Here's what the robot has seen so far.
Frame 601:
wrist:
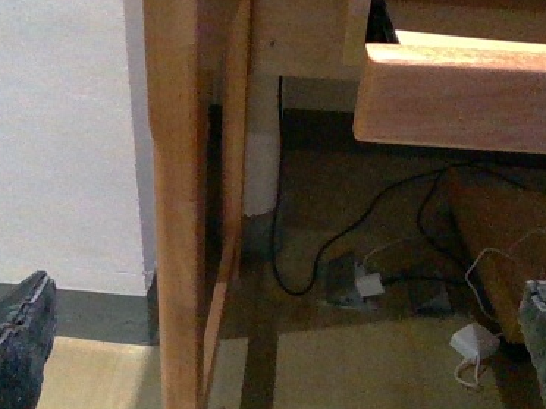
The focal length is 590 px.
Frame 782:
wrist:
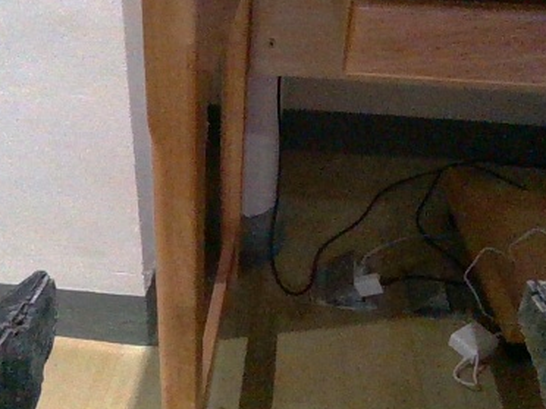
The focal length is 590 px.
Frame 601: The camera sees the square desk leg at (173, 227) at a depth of 46.6 cm.
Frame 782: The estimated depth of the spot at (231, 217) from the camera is 101.5 cm.
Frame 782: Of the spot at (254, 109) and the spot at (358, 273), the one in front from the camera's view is the spot at (254, 109).
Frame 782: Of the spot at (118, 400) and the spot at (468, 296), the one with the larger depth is the spot at (468, 296).
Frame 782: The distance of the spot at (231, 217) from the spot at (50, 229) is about 30.8 cm.
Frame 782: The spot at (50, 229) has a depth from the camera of 83.6 cm.
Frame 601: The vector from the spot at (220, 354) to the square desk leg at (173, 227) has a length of 53.0 cm.
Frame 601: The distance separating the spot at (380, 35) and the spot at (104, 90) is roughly 43.5 cm.
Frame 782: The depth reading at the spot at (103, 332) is 94.9 cm.
